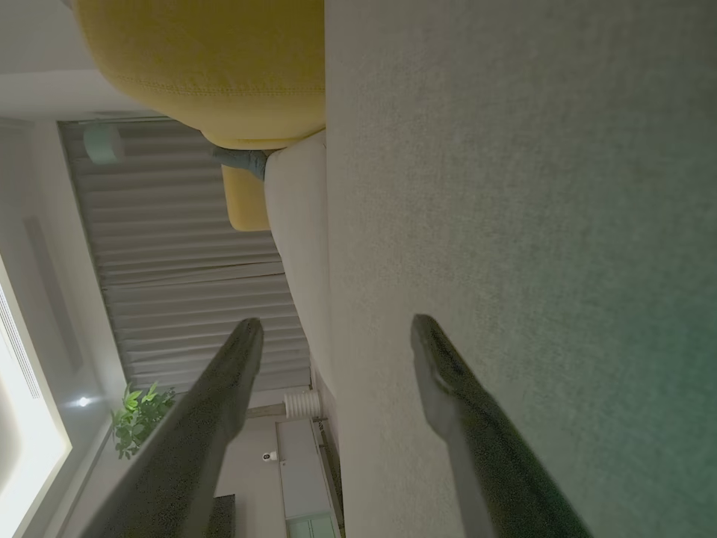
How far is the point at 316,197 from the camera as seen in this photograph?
668mm

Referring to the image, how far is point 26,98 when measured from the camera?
6.429ft

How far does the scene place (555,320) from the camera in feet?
0.375

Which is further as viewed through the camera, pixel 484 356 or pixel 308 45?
pixel 308 45

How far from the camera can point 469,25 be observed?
0.136 metres

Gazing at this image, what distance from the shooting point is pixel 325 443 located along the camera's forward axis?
130.58 inches

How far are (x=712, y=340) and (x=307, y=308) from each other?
2.497ft

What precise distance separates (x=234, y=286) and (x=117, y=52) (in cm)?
359.6

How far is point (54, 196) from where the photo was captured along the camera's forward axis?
3.180m

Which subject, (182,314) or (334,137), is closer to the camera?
(334,137)

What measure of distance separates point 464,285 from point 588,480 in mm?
76

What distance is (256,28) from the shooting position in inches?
18.68

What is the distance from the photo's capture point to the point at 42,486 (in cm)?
250.6

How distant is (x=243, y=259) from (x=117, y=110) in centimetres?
167.1

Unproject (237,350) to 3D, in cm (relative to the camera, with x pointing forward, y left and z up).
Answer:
(8.9, 3.0, -2.0)

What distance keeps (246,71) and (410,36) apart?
0.397m

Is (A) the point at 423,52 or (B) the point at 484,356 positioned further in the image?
(A) the point at 423,52

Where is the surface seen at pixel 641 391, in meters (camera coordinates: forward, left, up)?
(0.092, -0.070, -0.031)

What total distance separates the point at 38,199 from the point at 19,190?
26.9 centimetres

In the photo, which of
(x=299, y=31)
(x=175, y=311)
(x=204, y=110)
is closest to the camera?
(x=299, y=31)

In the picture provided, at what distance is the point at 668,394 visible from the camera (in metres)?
0.086

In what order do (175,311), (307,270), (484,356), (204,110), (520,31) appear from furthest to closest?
(175,311)
(307,270)
(204,110)
(484,356)
(520,31)

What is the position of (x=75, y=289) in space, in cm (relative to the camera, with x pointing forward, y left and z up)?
(340.7, 279.6, -19.5)
